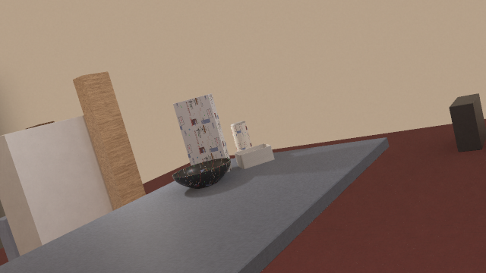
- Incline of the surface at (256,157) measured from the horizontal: 90°
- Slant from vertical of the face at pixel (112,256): 90°
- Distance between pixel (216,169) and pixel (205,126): 200 millimetres
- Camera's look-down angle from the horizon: 7°
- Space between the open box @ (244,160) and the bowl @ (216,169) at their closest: 50 millimetres
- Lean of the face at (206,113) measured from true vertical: 0°
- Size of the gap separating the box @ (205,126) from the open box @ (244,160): 19 millimetres
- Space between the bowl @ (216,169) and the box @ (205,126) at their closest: 10 millimetres
